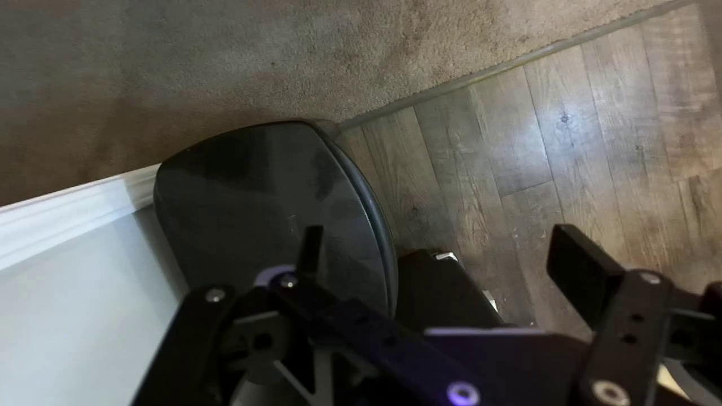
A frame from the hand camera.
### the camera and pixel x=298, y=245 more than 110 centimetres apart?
no

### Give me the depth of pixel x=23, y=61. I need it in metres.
1.154 metres

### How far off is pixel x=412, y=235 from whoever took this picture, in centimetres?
130.5 centimetres

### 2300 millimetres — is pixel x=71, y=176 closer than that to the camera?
yes

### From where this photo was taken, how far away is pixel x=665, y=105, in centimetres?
120.0 centimetres

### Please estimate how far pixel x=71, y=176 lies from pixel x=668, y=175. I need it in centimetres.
178.0 centimetres

